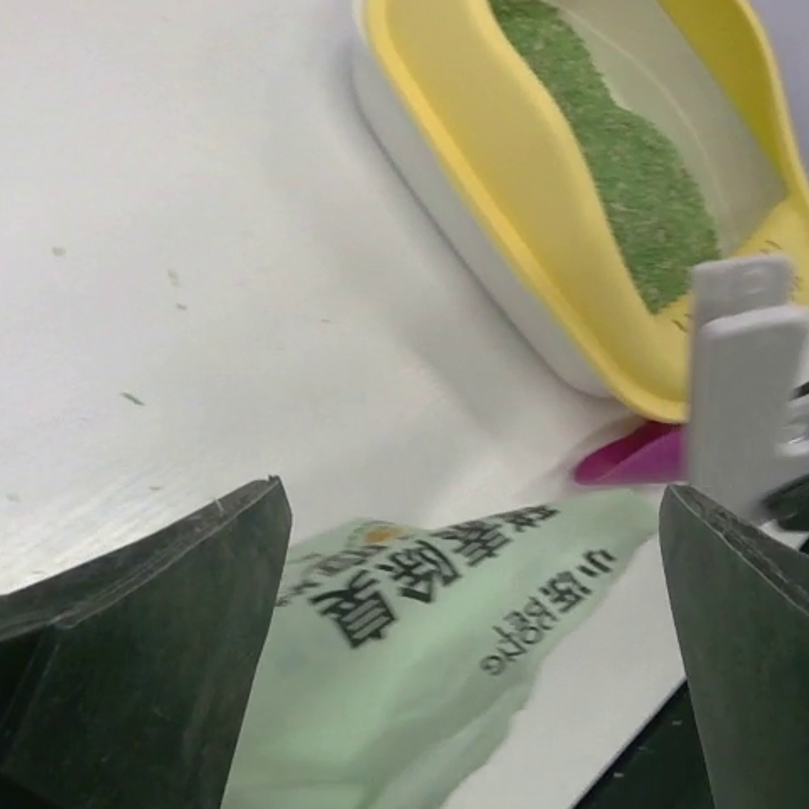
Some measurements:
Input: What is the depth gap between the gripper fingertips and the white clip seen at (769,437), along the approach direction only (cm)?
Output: 2.2 centimeters
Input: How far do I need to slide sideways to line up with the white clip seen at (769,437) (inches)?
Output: Right 2.7 inches
